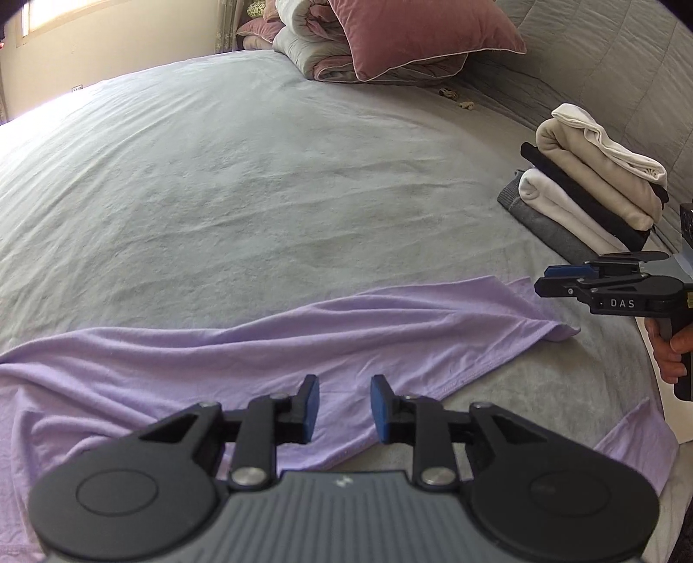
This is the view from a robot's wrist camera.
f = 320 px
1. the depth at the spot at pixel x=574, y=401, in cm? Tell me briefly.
It's 21.1 cm away.
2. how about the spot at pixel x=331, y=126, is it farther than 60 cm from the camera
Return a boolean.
false
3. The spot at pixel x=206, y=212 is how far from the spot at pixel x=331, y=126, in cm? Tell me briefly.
approx 28.0 cm
